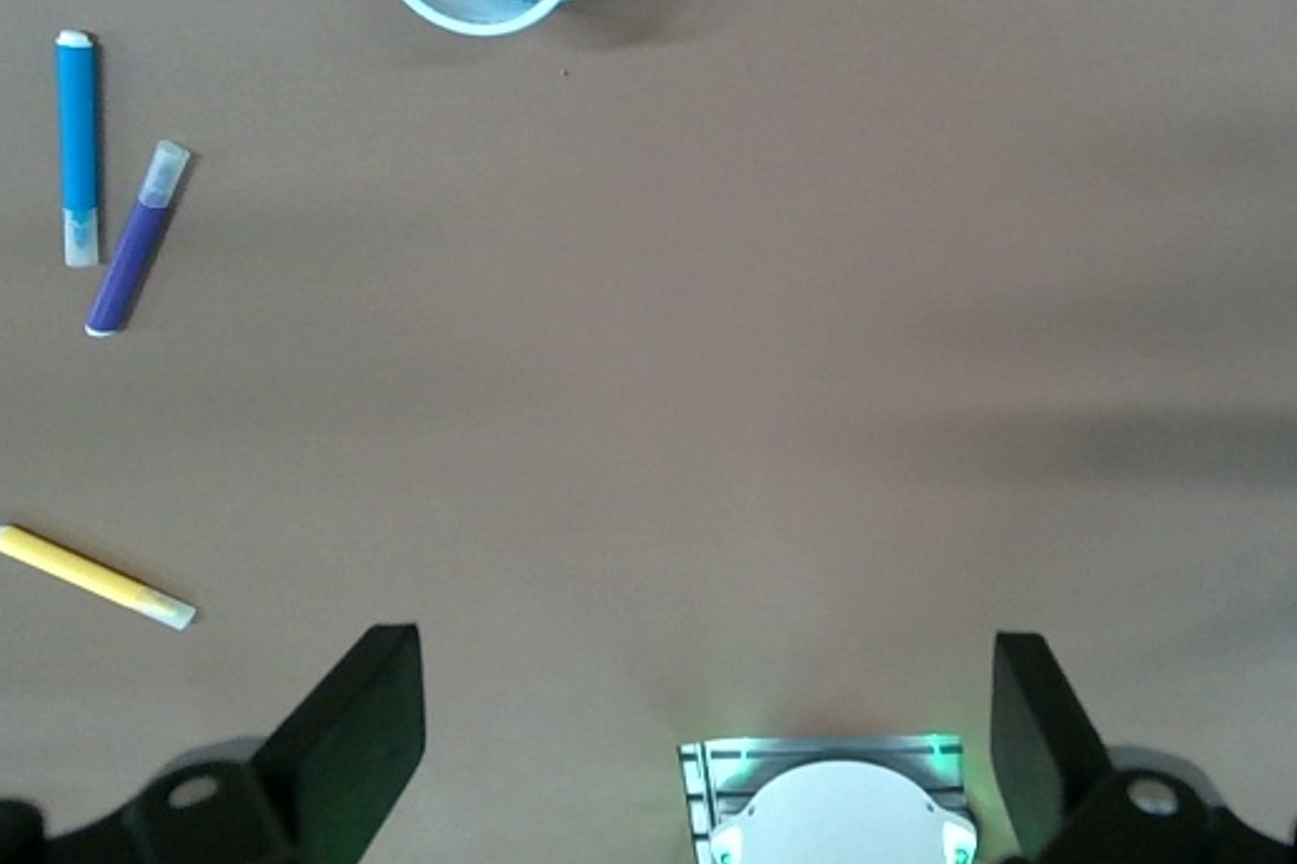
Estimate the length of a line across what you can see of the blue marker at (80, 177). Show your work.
True size ~ 13.4 cm
Edges: (75, 30), (84, 266)
Size in the image = sqrt((84 - 75)**2 + (266 - 30)**2) = 236 px
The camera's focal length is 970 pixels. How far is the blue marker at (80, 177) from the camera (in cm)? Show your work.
Depth = focal length * true size / size in the image = 970 * 13.4 / 236 = 55.1 cm
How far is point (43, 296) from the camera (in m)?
0.57
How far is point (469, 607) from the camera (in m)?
0.64
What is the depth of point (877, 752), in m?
0.68
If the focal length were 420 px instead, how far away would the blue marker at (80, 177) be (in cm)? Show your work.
Depth = focal length * true size / size in the image = 420 * 13.4 / 236 = 23.8 cm
